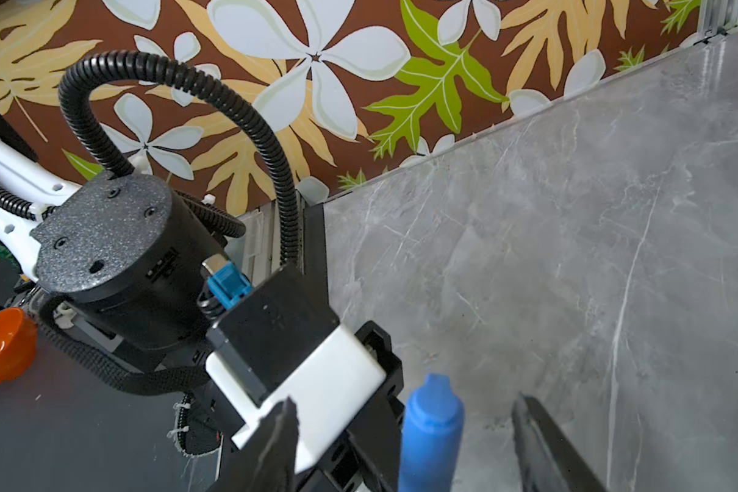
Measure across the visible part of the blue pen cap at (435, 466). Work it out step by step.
Actual span ≈ 1.1 cm
Endpoints: (401, 461), (454, 469)
Apparent span = √((454 − 401)² + (469 − 461)²) = 54 px
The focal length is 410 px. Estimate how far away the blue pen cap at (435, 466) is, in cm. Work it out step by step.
Depth = focal length × actual span / apparent span = 410 × 1.1 / 54 = 8.4 cm
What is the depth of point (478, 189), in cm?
56.2
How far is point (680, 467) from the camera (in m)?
0.305
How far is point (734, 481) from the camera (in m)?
0.291
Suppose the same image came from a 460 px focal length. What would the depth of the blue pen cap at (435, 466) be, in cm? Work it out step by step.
Depth = focal length × actual span / apparent span = 460 × 1.1 / 54 = 9.4 cm
